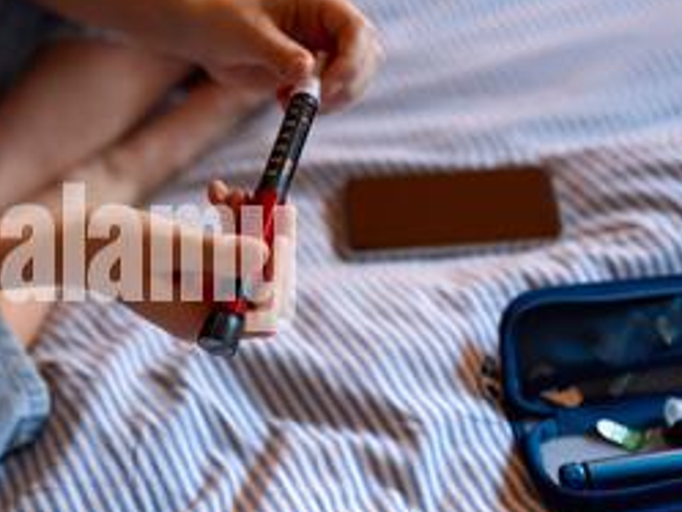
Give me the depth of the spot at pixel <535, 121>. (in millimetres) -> Maybe 1331 millimetres.
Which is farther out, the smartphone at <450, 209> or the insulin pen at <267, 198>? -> That's the smartphone.
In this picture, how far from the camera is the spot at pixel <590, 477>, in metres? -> It's roughly 1.133 metres from the lens.
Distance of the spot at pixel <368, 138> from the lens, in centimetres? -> It's about 135.0 centimetres away.
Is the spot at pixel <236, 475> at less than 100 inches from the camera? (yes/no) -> Yes
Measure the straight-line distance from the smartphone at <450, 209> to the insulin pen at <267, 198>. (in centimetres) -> It comes to 27.4 centimetres.
